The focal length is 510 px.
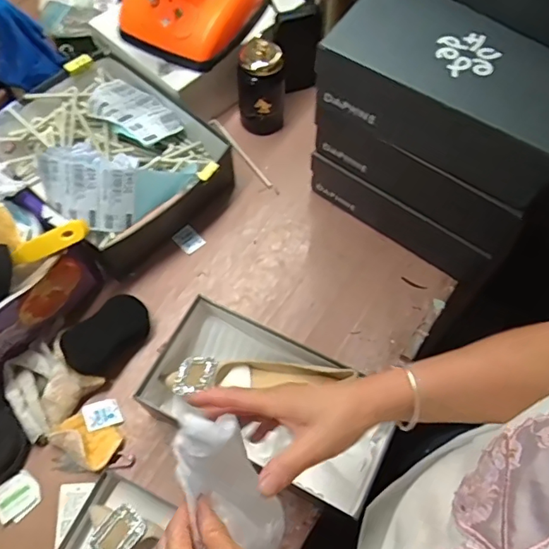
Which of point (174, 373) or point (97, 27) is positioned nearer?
point (174, 373)

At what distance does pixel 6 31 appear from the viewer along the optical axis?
0.764 metres

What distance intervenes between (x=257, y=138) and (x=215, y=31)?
0.181m

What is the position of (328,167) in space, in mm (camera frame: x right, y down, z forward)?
(81, -161, 765)

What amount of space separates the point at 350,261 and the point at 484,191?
25.2 cm

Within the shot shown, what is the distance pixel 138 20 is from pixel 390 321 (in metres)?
0.594

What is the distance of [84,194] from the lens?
72.2 centimetres

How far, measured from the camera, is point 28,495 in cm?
63.4

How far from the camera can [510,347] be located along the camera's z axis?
42.0cm

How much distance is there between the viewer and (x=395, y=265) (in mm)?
785

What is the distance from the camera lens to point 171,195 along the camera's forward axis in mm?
793

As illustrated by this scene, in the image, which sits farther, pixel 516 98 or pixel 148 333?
pixel 148 333

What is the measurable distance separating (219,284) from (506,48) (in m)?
0.472

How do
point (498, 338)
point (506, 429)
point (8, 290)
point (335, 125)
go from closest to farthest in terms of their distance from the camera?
point (506, 429), point (498, 338), point (8, 290), point (335, 125)

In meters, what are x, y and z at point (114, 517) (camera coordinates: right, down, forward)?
(-0.184, 0.279, 0.576)

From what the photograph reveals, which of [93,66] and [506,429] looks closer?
[506,429]

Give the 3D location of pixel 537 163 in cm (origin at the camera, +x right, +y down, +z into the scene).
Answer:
(27.6, -11.6, 53.5)

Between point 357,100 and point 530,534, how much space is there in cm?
50.0

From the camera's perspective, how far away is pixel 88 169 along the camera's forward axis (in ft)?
2.319

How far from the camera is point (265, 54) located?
77.7cm

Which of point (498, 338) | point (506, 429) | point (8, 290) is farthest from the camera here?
point (8, 290)

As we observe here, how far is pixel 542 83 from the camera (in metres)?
0.542

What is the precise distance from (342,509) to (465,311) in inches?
16.23
